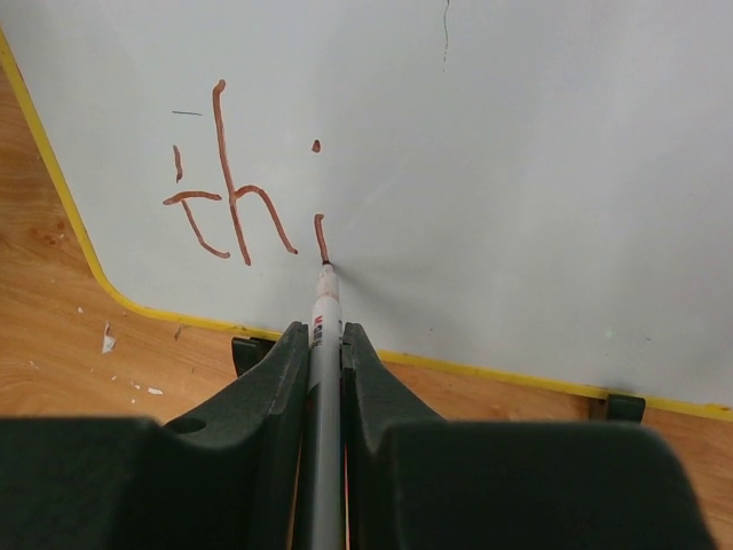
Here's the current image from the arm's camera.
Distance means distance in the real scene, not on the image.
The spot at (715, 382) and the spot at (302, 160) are 171 mm apart.
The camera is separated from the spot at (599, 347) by 187 mm.
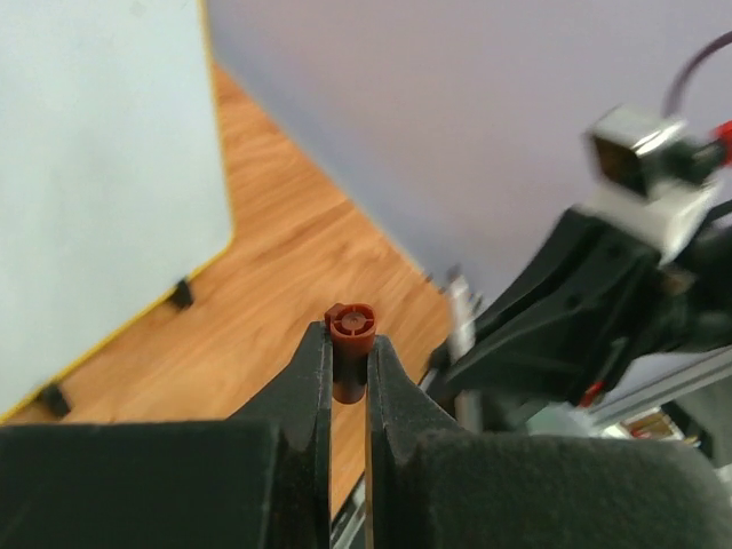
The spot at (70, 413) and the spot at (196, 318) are 151 mm apart.
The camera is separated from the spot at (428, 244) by 865 mm.
